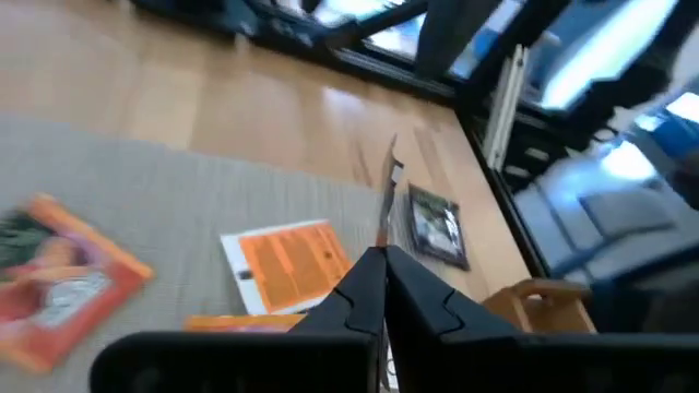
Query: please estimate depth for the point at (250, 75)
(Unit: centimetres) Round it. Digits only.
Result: 34
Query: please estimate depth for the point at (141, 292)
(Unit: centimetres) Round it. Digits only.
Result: 19
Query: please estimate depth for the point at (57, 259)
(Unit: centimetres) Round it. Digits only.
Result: 18
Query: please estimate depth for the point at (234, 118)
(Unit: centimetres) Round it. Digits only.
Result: 30
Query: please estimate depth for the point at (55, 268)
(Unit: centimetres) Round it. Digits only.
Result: 18
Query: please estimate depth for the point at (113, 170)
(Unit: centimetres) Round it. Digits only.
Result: 22
